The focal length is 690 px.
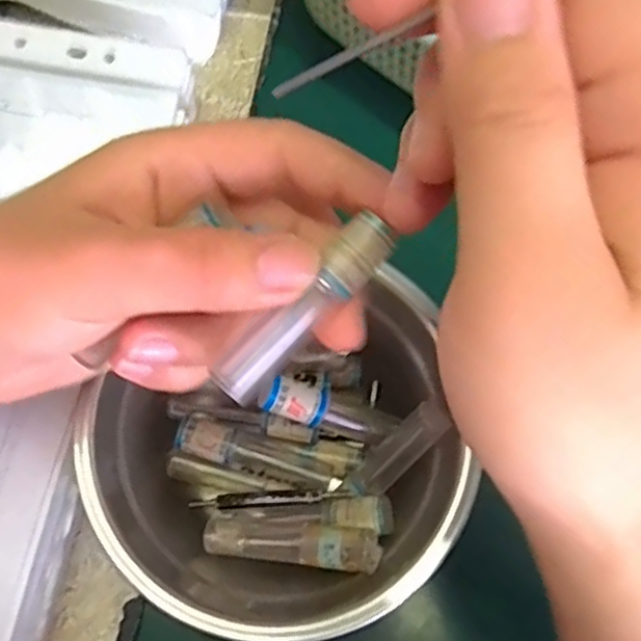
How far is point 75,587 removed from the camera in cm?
25.4

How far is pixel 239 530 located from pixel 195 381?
71 mm

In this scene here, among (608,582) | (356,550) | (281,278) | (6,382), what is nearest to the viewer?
(608,582)

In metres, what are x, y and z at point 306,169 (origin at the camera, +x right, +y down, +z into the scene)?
(-0.004, -0.039, 0.178)

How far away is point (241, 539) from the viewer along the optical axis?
0.798 feet

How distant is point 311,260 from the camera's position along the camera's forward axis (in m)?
0.167

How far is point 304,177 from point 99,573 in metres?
0.170

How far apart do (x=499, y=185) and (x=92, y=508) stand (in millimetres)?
170

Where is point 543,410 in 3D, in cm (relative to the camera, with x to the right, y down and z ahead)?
(3.8, 1.5, 11.9)

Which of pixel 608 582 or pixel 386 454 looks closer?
pixel 608 582

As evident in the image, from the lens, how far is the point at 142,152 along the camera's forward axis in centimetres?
17.6

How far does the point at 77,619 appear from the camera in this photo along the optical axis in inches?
9.87

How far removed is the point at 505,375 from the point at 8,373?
0.418 feet

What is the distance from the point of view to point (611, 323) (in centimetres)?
11.1

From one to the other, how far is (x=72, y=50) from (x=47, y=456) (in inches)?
6.48

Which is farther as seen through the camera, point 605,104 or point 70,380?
point 70,380

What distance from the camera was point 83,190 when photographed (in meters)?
0.171

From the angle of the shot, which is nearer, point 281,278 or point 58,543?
point 281,278

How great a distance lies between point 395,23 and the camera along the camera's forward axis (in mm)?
125

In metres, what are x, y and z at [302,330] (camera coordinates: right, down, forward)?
(-0.004, 0.003, 0.174)

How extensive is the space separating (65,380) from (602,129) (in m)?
0.155

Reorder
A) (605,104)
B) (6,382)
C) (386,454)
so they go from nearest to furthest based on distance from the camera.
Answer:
(605,104) → (6,382) → (386,454)

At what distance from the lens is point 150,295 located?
0.159 meters
